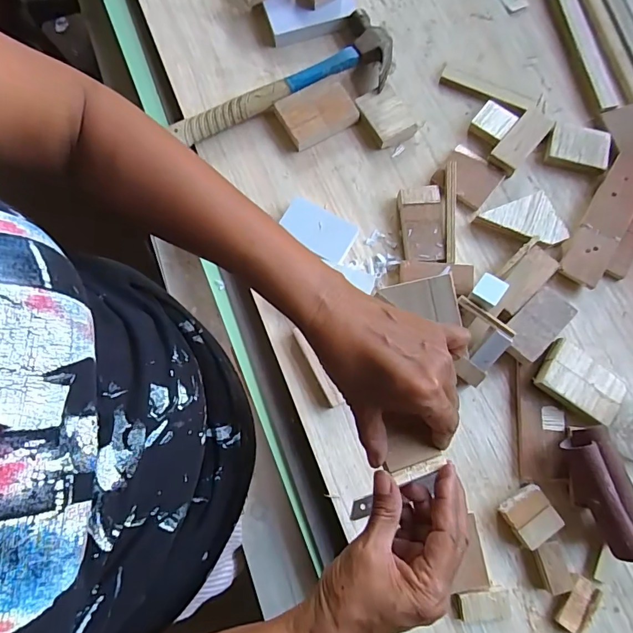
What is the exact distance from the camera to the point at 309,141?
504 millimetres

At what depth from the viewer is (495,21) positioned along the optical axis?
0.548 m

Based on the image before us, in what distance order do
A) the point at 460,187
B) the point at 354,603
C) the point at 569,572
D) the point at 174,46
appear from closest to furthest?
the point at 354,603 < the point at 569,572 < the point at 460,187 < the point at 174,46

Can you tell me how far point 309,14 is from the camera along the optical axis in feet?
1.738

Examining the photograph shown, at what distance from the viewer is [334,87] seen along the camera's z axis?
50.4cm

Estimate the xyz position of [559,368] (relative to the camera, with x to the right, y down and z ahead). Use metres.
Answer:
(0.236, 0.051, 0.420)

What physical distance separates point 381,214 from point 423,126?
12.5 centimetres

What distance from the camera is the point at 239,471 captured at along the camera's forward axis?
0.340m

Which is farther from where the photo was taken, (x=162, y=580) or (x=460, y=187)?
(x=460, y=187)

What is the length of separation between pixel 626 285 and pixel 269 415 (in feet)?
1.346

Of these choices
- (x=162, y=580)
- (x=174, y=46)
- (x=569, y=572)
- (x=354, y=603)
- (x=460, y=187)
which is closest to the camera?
(x=354, y=603)

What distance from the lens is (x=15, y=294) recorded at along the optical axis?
0.499 ft

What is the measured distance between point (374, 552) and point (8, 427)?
8.19 inches

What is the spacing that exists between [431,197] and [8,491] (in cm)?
44.4

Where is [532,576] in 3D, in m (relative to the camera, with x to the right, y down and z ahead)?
(0.199, 0.240, 0.399)

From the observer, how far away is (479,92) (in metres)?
0.516

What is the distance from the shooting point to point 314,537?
1.422ft

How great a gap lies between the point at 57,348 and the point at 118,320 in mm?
97

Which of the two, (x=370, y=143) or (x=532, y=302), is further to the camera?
(x=370, y=143)

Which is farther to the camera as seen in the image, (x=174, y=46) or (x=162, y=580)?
(x=174, y=46)

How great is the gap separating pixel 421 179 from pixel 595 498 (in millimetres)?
362

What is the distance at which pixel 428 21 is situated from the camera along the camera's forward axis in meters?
0.551

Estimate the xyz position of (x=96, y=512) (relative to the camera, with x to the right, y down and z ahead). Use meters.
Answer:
(-0.109, 0.097, 0.214)
